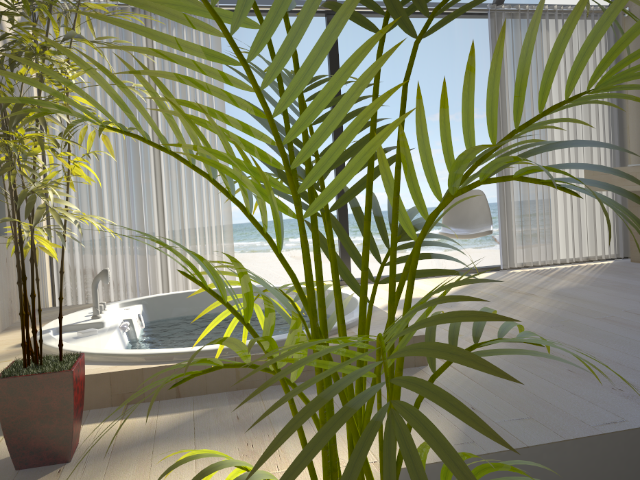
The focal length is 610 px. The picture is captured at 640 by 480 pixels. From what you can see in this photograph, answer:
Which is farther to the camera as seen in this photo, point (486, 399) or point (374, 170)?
point (486, 399)

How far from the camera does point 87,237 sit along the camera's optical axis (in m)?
4.13

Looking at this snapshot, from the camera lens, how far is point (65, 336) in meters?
2.83

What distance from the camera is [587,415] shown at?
6.06 ft

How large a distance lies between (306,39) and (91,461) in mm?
14024

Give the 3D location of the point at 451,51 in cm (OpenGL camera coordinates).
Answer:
(324, 465, -1467)

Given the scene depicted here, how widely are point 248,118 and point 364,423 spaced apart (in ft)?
46.4

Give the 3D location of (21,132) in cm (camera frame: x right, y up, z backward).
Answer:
(-79, 29, -161)

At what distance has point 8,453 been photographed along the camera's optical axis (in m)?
1.85

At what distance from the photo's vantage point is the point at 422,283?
4.50 metres

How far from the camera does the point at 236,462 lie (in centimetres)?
80

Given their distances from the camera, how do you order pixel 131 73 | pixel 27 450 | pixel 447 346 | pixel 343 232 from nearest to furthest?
pixel 447 346 < pixel 131 73 < pixel 343 232 < pixel 27 450

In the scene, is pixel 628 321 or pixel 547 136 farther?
pixel 547 136

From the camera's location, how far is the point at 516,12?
15.3 ft

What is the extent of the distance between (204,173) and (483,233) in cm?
351

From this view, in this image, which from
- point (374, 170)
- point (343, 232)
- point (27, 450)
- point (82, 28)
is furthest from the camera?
point (82, 28)

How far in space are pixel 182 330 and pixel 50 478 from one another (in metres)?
1.64

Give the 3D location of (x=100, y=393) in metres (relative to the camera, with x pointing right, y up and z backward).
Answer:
(-0.77, -0.54, -2.19)

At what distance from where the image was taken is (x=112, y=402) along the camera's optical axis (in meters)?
2.20

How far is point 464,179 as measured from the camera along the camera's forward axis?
81 centimetres

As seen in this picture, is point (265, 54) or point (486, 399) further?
point (265, 54)

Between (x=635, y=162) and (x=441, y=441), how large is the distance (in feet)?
17.1

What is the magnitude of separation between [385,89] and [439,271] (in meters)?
14.4
